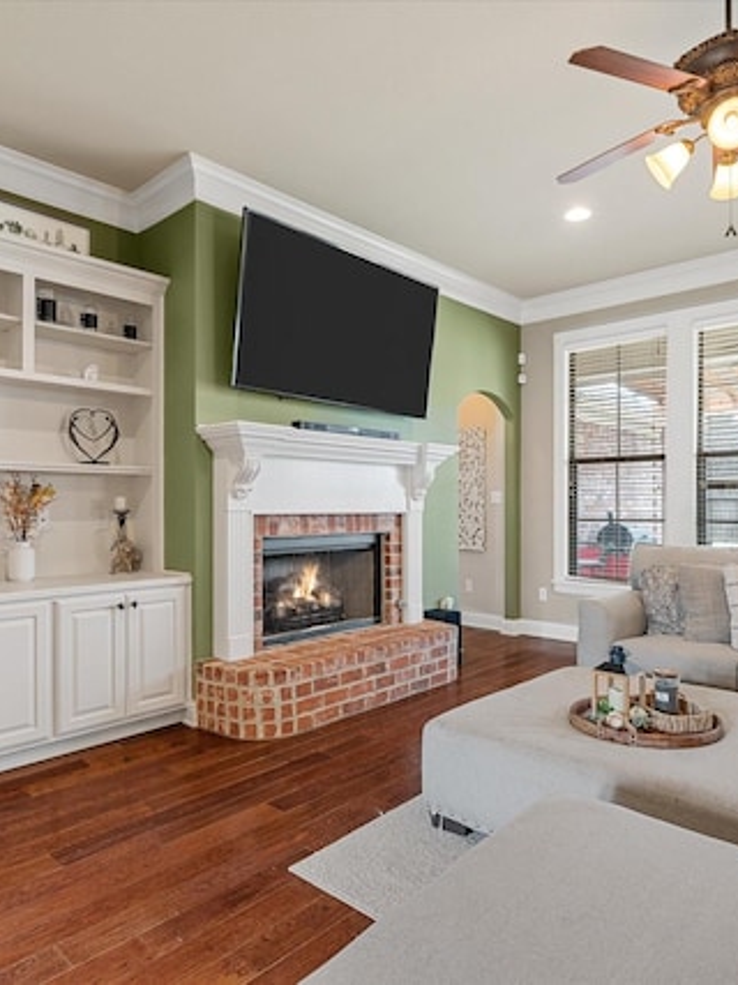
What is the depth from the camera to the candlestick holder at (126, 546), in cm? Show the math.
Opposite edges: (127, 509), (126, 573)
Actual size across the view: about 36.1 cm
Size in the image = sqrt((127 - 126)^2 + (573 - 509)^2) = 64 px
Focal length: about 670 px
Depth = focal length * actual size / size in the image = 670 * 36.1 / 64 = 377.9 cm
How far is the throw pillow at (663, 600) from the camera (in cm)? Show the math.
Opposite edges: (654, 564), (664, 635)
Actual size across the view: about 38.8 cm
Size in the image = sqrt((664 - 654)^2 + (635 - 564)^2) = 72 px
Depth = focal length * actual size / size in the image = 670 * 38.8 / 72 = 361.1 cm
